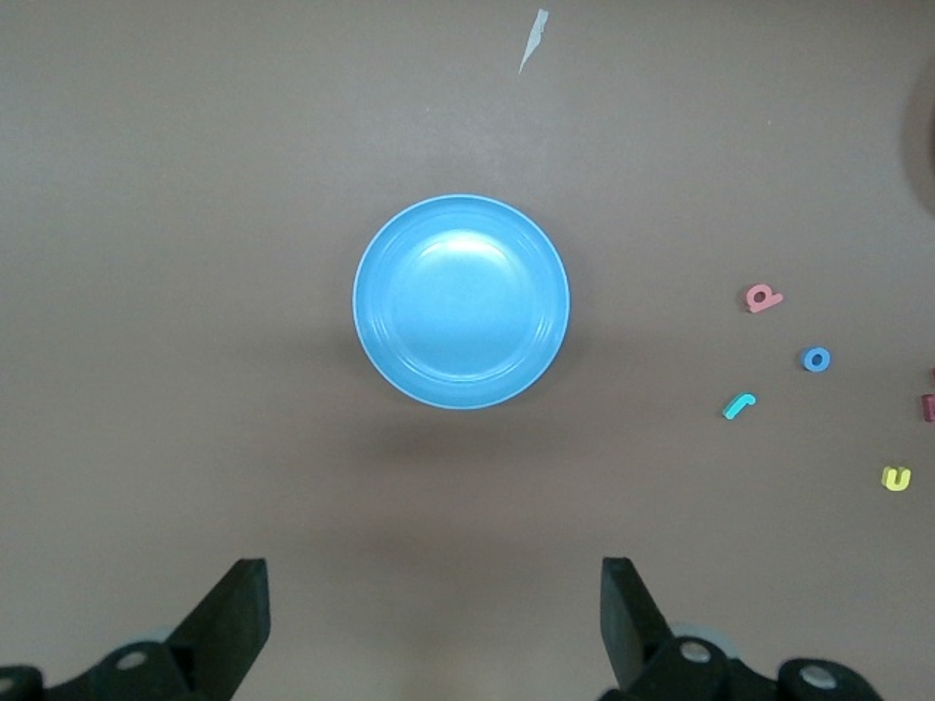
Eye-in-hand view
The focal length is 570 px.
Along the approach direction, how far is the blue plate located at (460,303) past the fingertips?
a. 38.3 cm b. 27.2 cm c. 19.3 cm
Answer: a.
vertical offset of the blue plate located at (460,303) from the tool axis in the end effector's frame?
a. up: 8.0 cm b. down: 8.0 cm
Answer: a.
